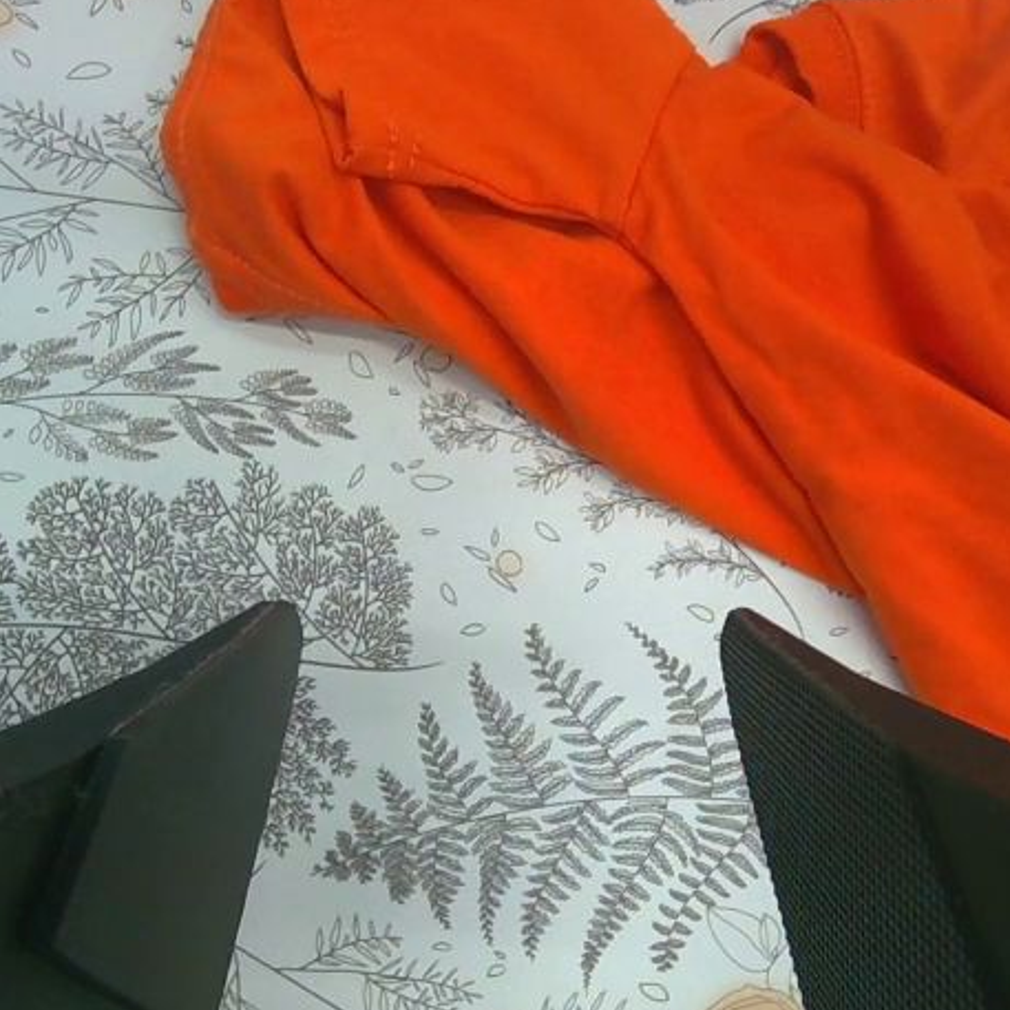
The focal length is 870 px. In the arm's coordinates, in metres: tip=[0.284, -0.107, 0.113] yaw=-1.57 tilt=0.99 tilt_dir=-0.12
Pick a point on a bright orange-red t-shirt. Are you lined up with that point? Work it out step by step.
Bright orange-red t-shirt: at (874, 288)
Where the gripper would land, going straight down: (447, 622)
Error right in the picture ≈ 0.118 m
Error up in the picture ≈ 0.095 m
Picture right, in the arm's axes = (cos(yaw), sin(yaw)) = (cos(-1.57), sin(-1.57)) = (0.001, -1.000)
Picture up, in the arm's axes = (-sin(yaw), cos(yaw)) = (1.000, 0.001)
Move = error right × picture right + error up × picture up = 0.118 × (0.001, -1.000) + 0.095 × (1.000, 0.001) = (0.095, -0.118) m
Target = tip + move = (0.284, -0.107) + (0.095, -0.118) = (0.379, -0.225) m
Distance to move = √(0.095² + (-0.118)²) = 0.151 m
Lined up (within 0.02 m)? 0.151 ≥ 0.02, so no
